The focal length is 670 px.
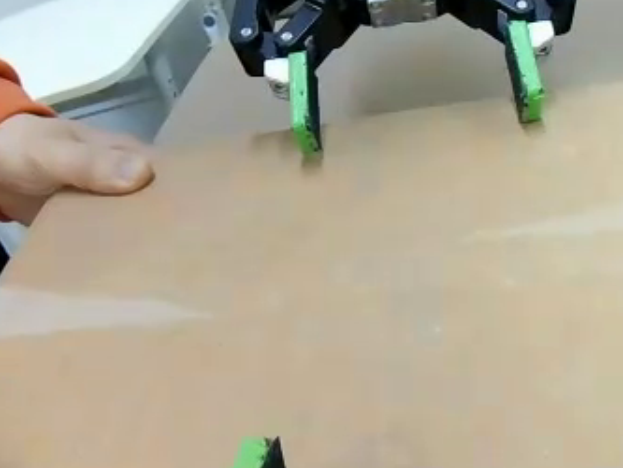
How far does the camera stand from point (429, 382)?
17.0 cm

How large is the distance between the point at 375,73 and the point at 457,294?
0.430 metres

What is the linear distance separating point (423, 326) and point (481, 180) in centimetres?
7.1

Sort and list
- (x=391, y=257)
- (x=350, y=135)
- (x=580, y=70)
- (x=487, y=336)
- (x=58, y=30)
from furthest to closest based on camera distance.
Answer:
(x=58, y=30), (x=580, y=70), (x=350, y=135), (x=391, y=257), (x=487, y=336)

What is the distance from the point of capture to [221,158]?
297 mm

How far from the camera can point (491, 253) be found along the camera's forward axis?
203mm

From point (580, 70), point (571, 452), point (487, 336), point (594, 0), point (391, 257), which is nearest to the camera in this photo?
point (571, 452)

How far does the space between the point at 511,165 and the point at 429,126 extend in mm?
47

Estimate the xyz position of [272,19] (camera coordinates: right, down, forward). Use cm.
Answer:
(-1.9, -9.3, 28.6)

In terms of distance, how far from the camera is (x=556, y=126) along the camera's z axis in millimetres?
248

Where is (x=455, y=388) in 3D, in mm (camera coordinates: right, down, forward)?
(36, 40, 166)

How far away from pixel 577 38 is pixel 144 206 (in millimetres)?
441

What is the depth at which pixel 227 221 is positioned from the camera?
10.05 inches

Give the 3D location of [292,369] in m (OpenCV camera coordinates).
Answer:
(-0.006, 0.038, 0.187)

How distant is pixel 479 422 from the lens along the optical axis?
0.156 meters

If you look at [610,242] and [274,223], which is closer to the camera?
[610,242]

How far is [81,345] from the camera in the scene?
219mm

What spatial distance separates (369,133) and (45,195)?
16.6 cm

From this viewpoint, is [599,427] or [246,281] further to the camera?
[246,281]

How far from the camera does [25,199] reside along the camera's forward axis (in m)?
0.332

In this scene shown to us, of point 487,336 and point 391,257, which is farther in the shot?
point 391,257

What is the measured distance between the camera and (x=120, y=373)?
203mm

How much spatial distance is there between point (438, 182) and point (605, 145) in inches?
2.51
